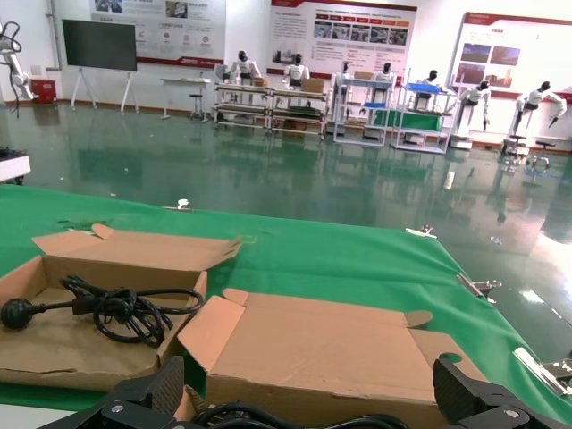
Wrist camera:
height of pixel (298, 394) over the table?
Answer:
4.3 centimetres
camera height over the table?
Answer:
30.9 centimetres
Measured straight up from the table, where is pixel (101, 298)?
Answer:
5.1 centimetres
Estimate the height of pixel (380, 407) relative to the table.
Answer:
3.9 centimetres
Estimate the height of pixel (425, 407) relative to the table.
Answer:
4.1 centimetres
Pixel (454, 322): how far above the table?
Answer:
0.0 centimetres
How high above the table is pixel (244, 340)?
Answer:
3.2 centimetres
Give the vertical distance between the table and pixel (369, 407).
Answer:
3.8 centimetres
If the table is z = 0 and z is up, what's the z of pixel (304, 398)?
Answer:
4.0 centimetres
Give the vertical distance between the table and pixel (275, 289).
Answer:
0.0 centimetres
